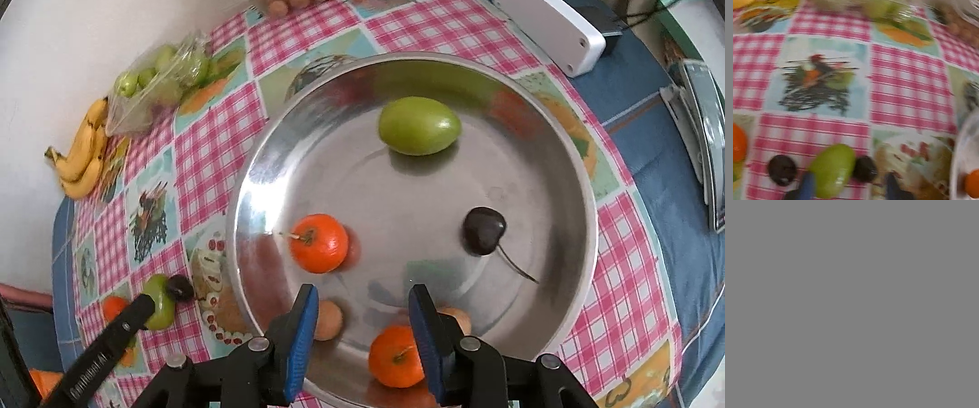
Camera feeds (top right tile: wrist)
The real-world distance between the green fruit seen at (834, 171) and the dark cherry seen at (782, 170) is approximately 5cm.
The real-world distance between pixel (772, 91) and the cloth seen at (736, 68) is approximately 7cm.
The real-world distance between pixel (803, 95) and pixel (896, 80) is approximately 12cm.
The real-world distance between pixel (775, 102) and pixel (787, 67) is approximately 5cm.
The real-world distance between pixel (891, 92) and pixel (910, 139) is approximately 6cm.
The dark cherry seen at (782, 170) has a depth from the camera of 14cm.
